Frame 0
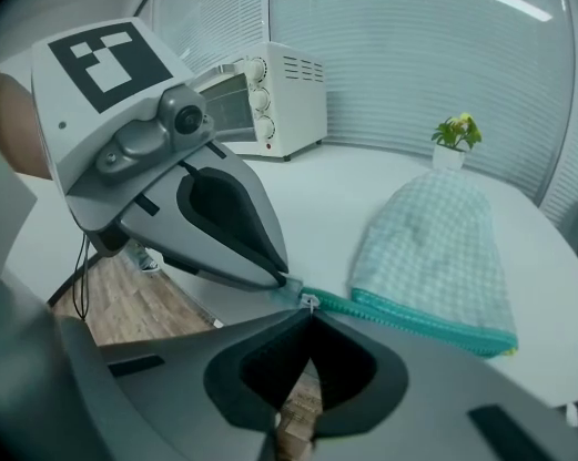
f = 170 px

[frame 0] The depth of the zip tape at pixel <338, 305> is eleven centimetres.
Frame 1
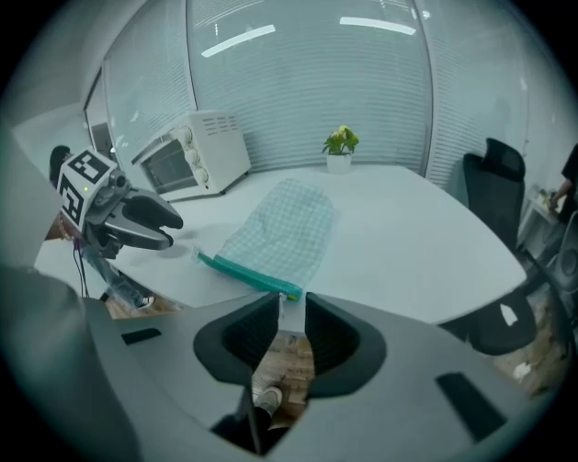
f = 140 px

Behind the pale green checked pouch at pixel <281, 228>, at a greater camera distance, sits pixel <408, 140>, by twenty-one centimetres.
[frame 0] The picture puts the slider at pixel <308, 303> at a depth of eleven centimetres.
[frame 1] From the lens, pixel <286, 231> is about twenty-one centimetres away.
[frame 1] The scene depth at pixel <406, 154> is forty-six centimetres.
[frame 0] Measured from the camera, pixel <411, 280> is ten centimetres away.
